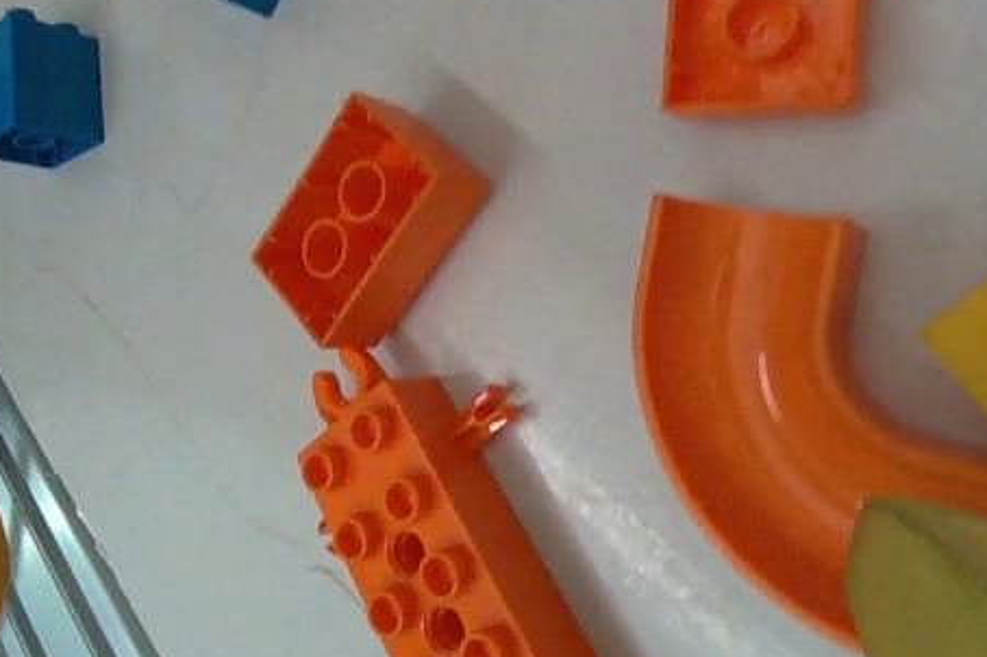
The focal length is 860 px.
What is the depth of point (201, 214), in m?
0.25
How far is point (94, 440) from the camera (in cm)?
27.0
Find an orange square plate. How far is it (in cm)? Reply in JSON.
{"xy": [768, 18], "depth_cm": 15.1}
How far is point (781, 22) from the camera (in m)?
0.15
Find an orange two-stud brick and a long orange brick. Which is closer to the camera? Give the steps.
Orange two-stud brick: pixel (372, 214), depth ≈ 18.2 cm
Long orange brick: pixel (466, 577), depth ≈ 16.2 cm
Comparison: 16.2 < 18.2
Closer to the camera: long orange brick
